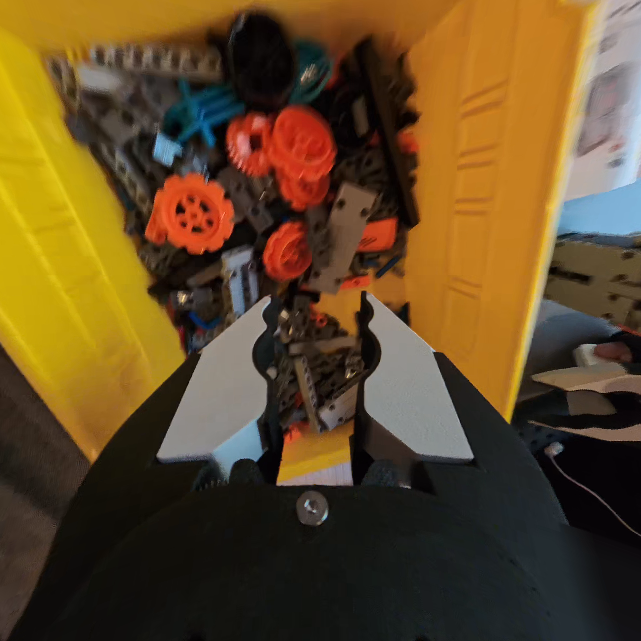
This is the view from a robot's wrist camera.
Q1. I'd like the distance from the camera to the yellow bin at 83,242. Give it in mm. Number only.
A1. 123

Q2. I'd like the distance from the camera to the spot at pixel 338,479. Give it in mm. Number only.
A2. 315

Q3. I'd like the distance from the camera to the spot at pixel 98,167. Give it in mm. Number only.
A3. 142

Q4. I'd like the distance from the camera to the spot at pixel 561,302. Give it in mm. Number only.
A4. 241

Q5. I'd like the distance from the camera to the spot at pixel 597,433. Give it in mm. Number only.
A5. 259

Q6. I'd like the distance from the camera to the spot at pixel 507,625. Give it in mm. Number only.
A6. 38

